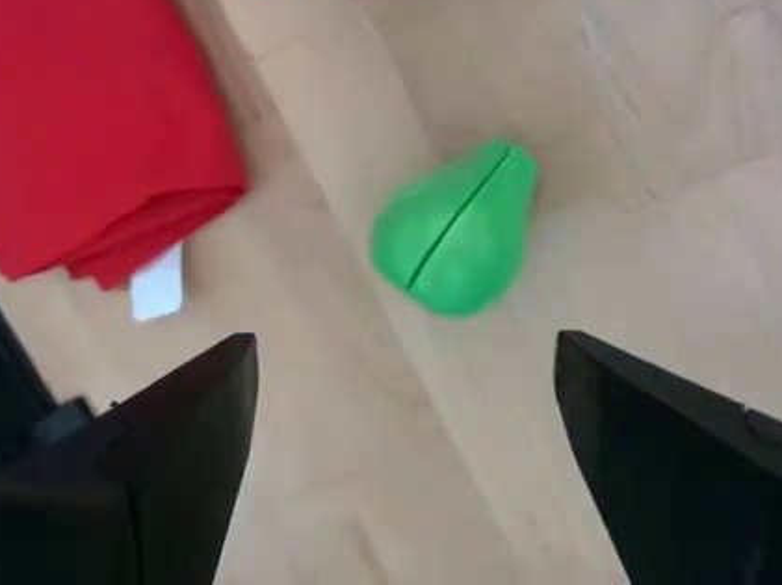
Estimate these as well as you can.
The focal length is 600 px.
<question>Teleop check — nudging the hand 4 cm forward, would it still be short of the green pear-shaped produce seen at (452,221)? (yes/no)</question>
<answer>yes</answer>
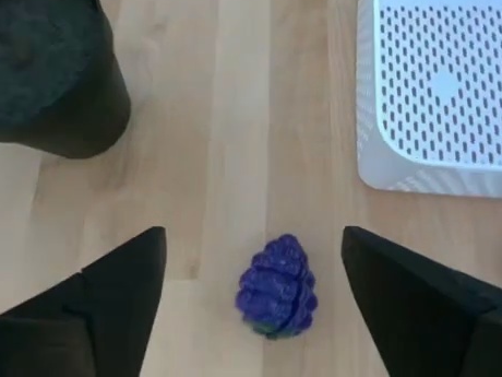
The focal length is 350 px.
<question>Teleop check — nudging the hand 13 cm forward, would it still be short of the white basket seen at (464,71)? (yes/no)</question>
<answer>yes</answer>
